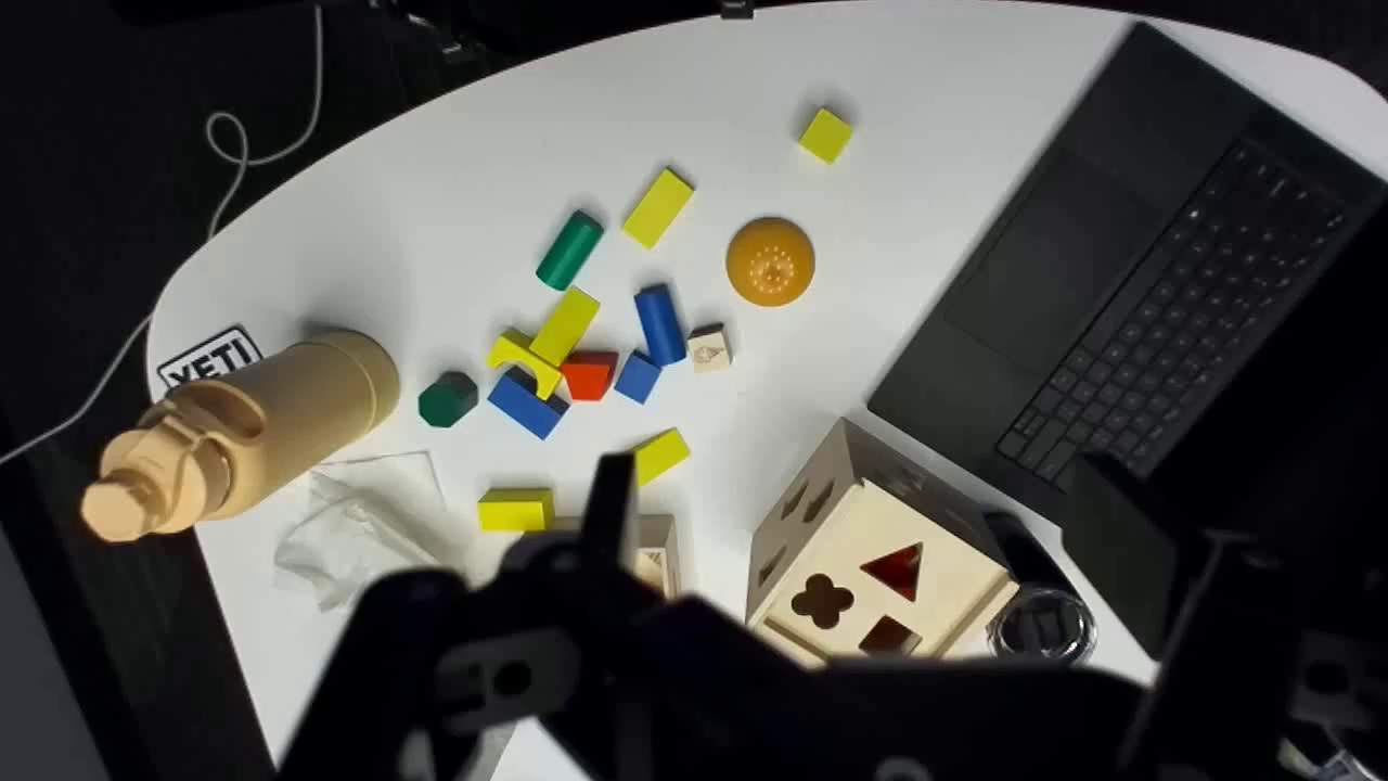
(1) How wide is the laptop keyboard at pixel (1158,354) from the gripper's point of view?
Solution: 9.7 cm.
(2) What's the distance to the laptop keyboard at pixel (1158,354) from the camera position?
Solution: 63.0 cm.
